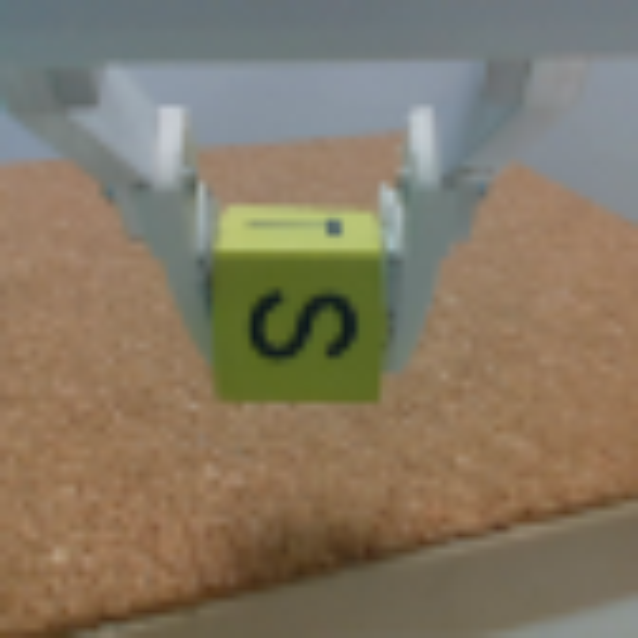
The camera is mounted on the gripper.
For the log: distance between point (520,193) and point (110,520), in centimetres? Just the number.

31.1

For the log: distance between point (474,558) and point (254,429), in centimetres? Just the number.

7.8

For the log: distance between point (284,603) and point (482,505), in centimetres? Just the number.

6.0

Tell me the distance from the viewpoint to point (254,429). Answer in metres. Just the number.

0.251

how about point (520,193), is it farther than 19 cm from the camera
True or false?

True

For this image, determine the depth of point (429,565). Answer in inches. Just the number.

8.3

